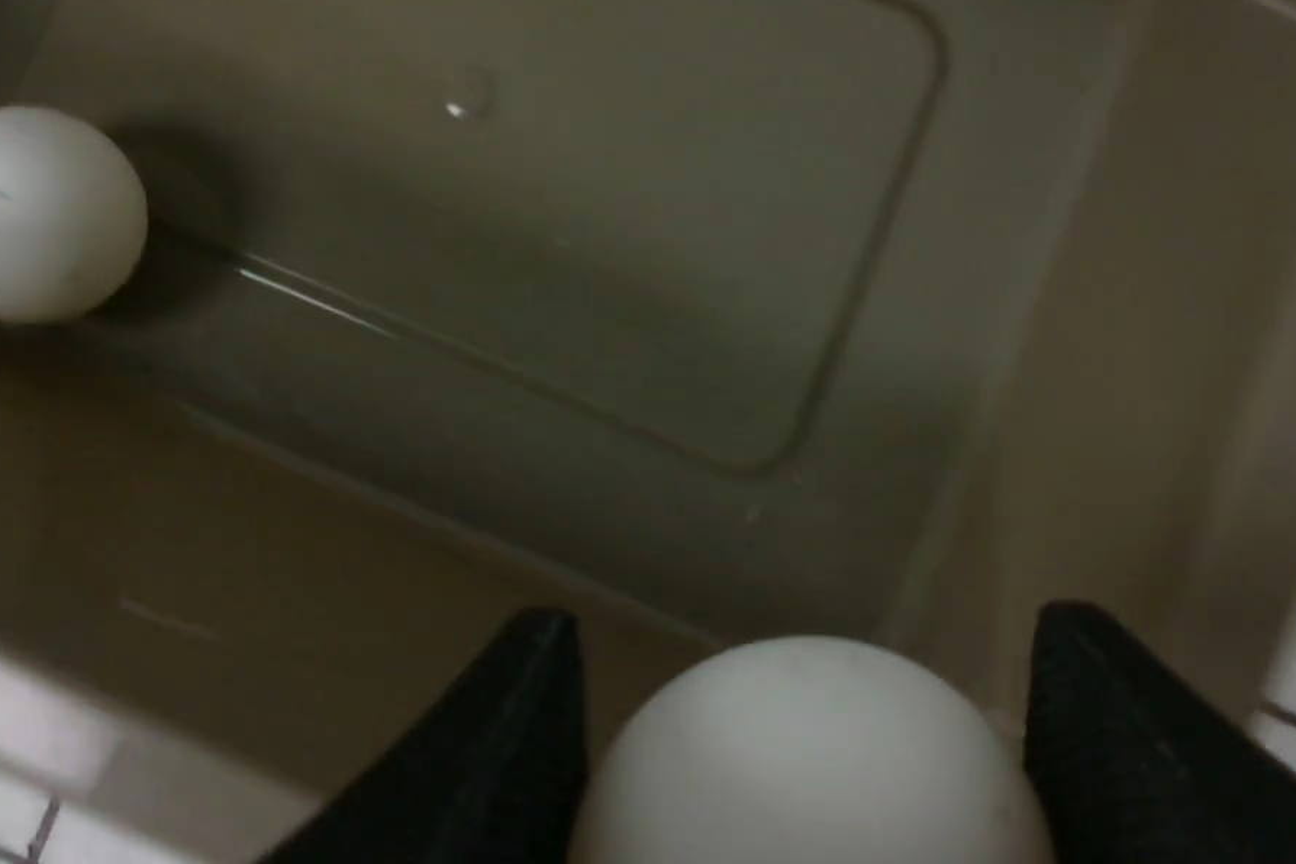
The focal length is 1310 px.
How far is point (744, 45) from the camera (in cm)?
26.9
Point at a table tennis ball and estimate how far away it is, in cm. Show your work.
Location: (26, 194)
Edges: (26, 108), (26, 322)
Apparent size = 322 - 108 = 214 px
Actual size ≈ 4.0 cm
Distance = focal length · actual size / apparent size = 1310 · 4.0 / 214 = 24.5 cm
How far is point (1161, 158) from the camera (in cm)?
23.3
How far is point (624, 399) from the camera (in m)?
0.262
